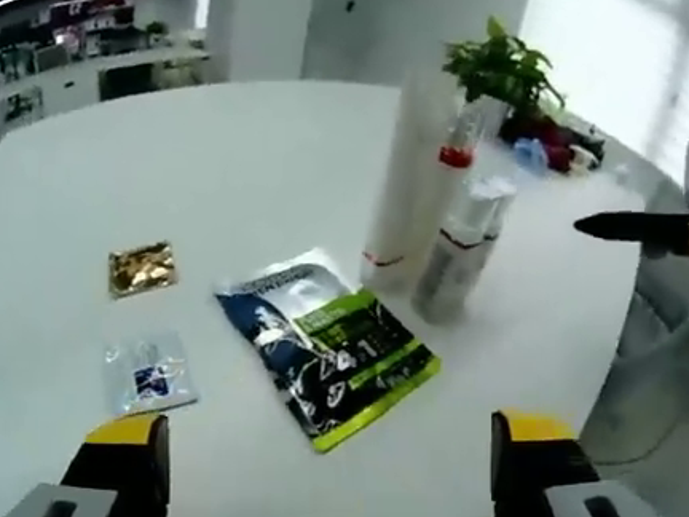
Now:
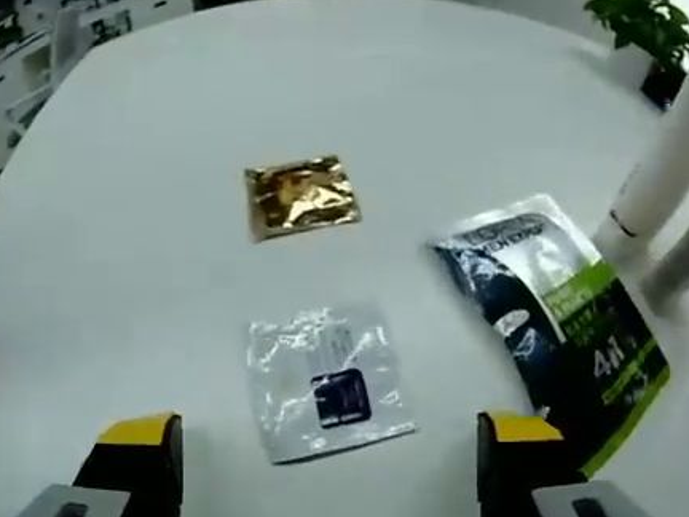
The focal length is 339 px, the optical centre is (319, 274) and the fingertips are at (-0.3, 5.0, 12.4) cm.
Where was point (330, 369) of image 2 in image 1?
[144, 367]
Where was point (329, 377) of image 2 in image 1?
[143, 371]
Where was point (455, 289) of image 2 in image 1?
[227, 320]
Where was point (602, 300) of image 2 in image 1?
[355, 317]
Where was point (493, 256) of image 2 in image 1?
[259, 296]
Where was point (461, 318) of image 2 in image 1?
[231, 337]
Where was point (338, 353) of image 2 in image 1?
[150, 358]
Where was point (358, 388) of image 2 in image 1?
[160, 377]
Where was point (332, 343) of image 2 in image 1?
[146, 353]
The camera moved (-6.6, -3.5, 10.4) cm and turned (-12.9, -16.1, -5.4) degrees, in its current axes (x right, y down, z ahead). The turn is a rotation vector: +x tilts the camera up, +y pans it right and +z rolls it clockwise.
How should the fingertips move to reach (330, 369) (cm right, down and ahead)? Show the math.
Match in image 1: (144, 367)
Lens distortion: too large to triangulate
Depth ≈ 14.0 cm
Right of the camera = (x - centre x) × depth / focal length = (330 - 319) × 14.0 / 339 = 0.5 cm
Down from the camera = (y - centre y) × depth / focal length = (369 - 274) × 14.0 / 339 = 3.9 cm
Offset = (right, down, depth) - fingertips = (0.5, 3.9, 14.0) - (-0.3, 5.0, 12.4) = (0.8, -1.1, 1.6) cm
Between the fingers? no
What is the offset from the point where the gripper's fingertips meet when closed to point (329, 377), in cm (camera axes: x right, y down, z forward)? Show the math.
Match in image 1: (143, 371)
Lens distortion: too large to triangulate
Depth ≈ 13.8 cm
Right of the camera = (x - centre x) × depth / focal length = (329 - 319) × 13.8 / 339 = 0.4 cm
Down from the camera = (y - centre y) × depth / focal length = (377 - 274) × 13.8 / 339 = 4.2 cm
Offset = (right, down, depth) - fingertips = (0.4, 4.2, 13.8) - (-0.3, 5.0, 12.4) = (0.7, -0.8, 1.4) cm
Between the fingers? maybe
